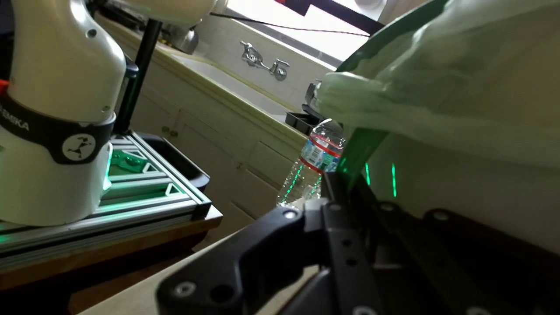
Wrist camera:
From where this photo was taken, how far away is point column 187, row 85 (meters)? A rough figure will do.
Estimated at 1.27 meters.
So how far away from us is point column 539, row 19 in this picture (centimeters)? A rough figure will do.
Maybe 9 centimeters.
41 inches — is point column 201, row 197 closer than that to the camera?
Yes.
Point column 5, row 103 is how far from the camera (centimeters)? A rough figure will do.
Approximately 35 centimeters.
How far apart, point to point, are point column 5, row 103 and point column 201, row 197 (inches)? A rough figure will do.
Best guess: 12 inches.
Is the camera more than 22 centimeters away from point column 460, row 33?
No.
